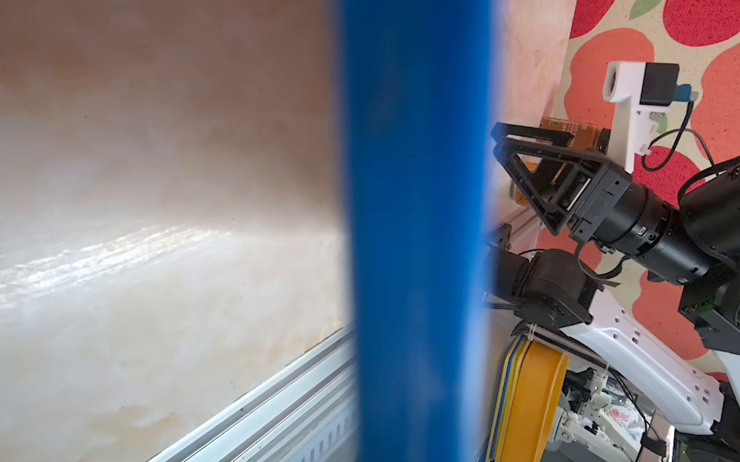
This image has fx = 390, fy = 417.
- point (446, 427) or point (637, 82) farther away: Point (637, 82)
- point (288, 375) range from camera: 0.314 metres
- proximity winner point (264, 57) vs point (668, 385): Point (264, 57)
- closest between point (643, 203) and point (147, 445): Point (147, 445)
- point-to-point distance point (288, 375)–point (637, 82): 0.347 metres
